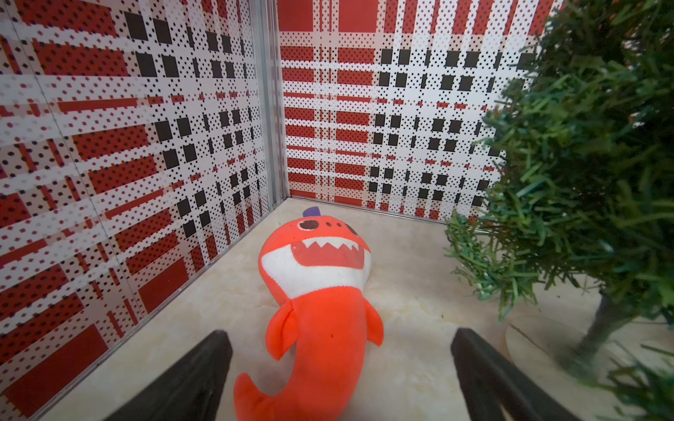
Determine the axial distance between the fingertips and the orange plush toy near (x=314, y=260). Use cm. around 11.9cm
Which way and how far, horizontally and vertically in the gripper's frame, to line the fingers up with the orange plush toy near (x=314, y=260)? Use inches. left: 1.0in, down: 2.2in
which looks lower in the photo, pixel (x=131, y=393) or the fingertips pixel (x=131, y=393)
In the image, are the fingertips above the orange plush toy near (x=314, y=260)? no
